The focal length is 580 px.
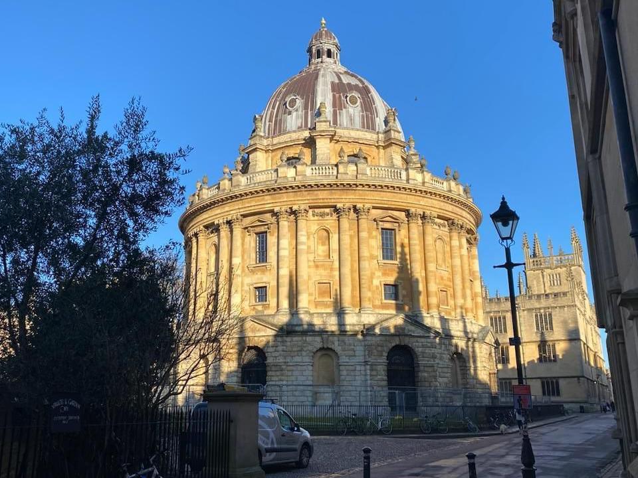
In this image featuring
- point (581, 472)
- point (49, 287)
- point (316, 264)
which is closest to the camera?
point (49, 287)

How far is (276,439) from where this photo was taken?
13933 millimetres

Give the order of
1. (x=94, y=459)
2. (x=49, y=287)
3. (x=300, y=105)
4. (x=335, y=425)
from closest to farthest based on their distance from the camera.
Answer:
(x=94, y=459), (x=49, y=287), (x=335, y=425), (x=300, y=105)

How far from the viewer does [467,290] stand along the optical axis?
4227 cm

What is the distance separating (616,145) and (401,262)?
32.2 m

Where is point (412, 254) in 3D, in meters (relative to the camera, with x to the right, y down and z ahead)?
(6.15, 1.03, 39.06)

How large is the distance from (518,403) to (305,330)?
24848 mm

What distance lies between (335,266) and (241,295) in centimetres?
655

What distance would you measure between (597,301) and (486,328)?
29960 millimetres

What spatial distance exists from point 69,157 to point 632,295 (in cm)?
1075

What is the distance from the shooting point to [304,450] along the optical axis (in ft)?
49.0

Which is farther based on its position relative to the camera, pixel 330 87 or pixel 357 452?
pixel 330 87

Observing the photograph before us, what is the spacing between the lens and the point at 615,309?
952 cm

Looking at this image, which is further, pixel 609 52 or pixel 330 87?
pixel 330 87

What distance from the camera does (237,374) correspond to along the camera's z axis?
3677cm

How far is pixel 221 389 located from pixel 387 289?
88.2 feet

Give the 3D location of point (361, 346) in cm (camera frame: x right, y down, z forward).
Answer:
(257, 649, 3551)

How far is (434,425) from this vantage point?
29.3 metres

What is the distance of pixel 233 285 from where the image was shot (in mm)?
38743

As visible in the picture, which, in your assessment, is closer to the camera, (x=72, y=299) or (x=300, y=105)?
(x=72, y=299)

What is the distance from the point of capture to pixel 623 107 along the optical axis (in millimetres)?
6189

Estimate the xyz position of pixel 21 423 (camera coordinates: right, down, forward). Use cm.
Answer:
(-473, 294, 903)

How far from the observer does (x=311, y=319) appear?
118 feet
